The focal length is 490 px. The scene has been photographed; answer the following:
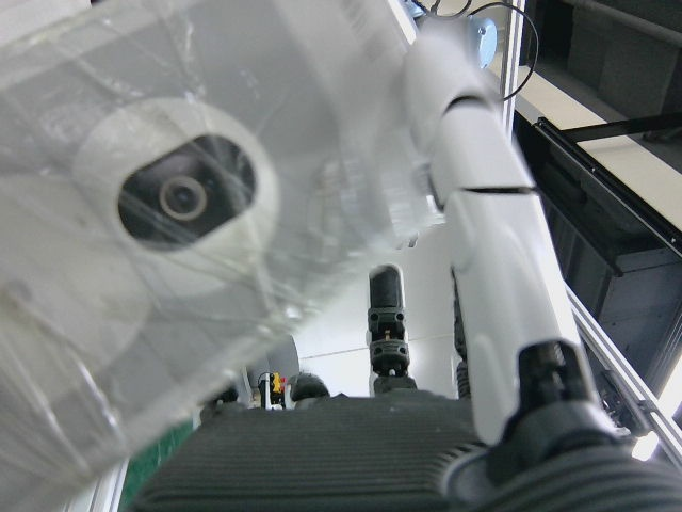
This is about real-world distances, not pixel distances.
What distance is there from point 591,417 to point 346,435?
0.067 metres

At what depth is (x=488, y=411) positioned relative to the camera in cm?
12.7

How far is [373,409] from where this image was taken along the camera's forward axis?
6.31 inches

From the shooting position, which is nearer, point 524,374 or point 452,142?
point 524,374

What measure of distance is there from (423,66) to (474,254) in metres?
0.171

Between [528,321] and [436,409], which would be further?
[436,409]

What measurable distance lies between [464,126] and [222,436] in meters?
0.183

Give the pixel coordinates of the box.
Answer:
(180, 214)

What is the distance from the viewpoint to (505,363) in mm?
126

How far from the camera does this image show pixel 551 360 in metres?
0.123

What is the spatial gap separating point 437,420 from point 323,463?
0.038 meters

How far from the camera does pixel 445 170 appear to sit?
0.792 feet

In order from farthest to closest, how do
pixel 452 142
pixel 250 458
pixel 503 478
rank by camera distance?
1. pixel 452 142
2. pixel 250 458
3. pixel 503 478

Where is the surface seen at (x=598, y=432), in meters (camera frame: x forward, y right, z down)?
(0.112, 0.058, 0.039)

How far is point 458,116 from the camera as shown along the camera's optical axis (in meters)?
0.252

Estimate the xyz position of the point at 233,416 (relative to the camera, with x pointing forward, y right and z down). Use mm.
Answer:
(165, -36, 52)

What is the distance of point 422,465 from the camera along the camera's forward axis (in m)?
0.127

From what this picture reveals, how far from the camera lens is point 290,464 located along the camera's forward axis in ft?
0.436
